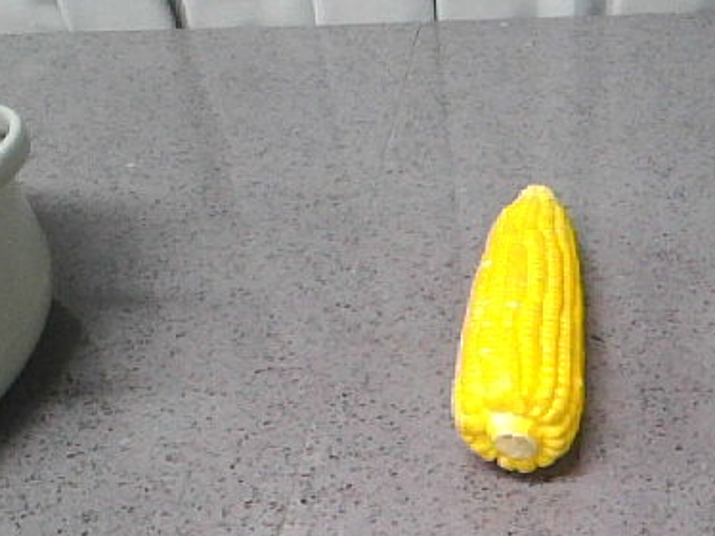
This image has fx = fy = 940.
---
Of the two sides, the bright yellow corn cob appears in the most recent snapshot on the right.
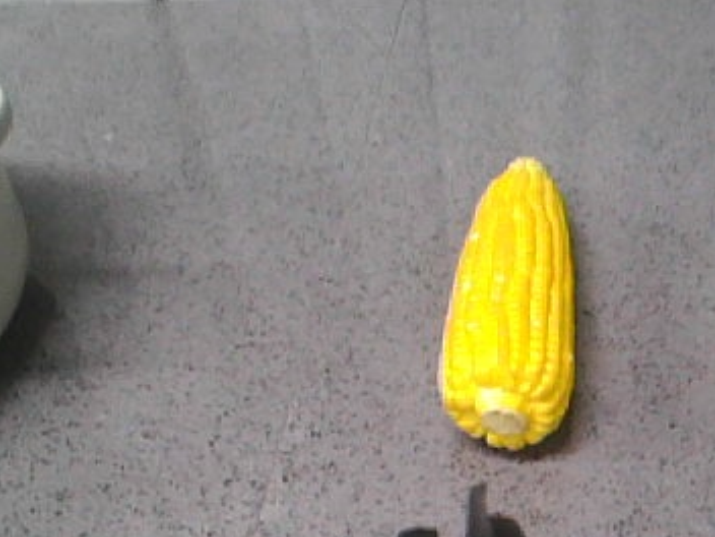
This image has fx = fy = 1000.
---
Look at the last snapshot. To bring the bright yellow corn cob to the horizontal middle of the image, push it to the left.
